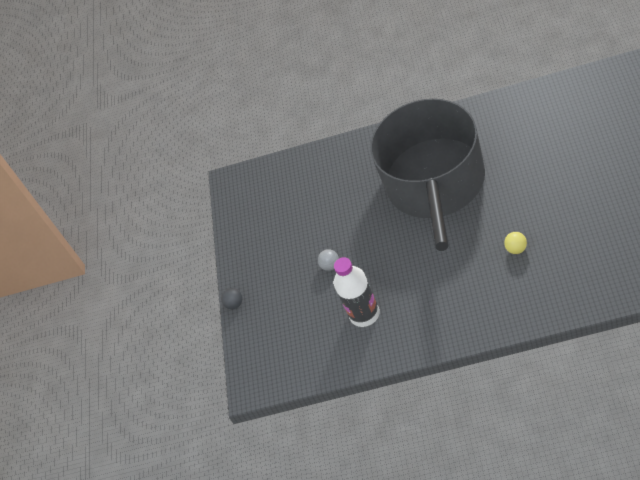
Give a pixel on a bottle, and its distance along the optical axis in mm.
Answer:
(355,293), 1974 mm

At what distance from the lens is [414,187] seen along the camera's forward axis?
2084mm

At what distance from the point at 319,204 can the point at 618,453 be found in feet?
3.379

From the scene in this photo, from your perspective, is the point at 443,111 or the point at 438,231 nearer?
the point at 438,231

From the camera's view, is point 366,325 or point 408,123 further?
point 408,123

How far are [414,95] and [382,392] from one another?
3.403ft

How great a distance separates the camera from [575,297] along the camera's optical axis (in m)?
1.974

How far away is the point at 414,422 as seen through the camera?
2.920 meters

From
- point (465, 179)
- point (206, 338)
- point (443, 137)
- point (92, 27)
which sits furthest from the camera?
point (92, 27)

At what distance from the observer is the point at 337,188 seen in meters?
2.263

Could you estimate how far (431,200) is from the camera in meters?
2.023

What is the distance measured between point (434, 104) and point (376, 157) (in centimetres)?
15.1

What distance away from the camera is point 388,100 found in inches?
141.61

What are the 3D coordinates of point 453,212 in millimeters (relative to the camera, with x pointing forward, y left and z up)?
(2150, -250, 51)

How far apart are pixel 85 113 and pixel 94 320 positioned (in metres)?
0.878

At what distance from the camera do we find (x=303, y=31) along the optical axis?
12.762 ft

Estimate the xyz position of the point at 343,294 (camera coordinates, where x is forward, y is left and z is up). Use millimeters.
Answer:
(1978, -40, -94)

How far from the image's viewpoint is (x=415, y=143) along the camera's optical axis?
226.5 centimetres
